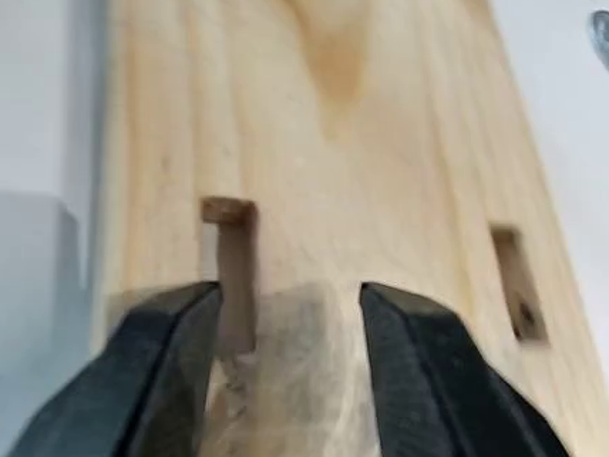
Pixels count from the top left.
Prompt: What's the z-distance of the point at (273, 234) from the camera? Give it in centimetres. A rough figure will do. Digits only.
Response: 12

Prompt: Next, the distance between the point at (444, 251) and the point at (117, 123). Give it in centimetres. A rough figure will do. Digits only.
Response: 10

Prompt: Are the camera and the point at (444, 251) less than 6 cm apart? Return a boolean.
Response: False

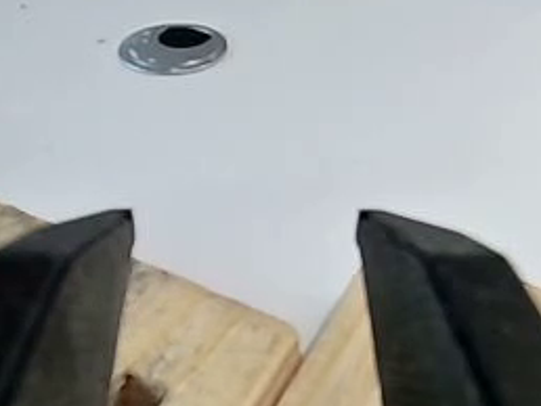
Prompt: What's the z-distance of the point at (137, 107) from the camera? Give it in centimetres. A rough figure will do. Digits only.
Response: 30

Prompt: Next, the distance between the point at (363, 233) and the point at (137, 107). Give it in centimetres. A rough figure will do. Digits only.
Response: 21

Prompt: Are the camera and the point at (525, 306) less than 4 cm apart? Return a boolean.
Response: False

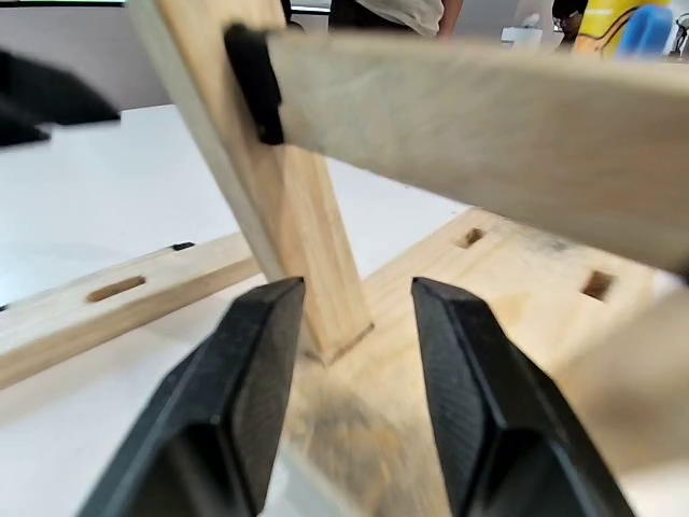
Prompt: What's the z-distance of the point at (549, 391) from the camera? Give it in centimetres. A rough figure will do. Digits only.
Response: 6

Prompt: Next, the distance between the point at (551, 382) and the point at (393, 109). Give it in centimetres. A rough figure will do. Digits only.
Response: 7

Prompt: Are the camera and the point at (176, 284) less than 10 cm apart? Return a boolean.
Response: False

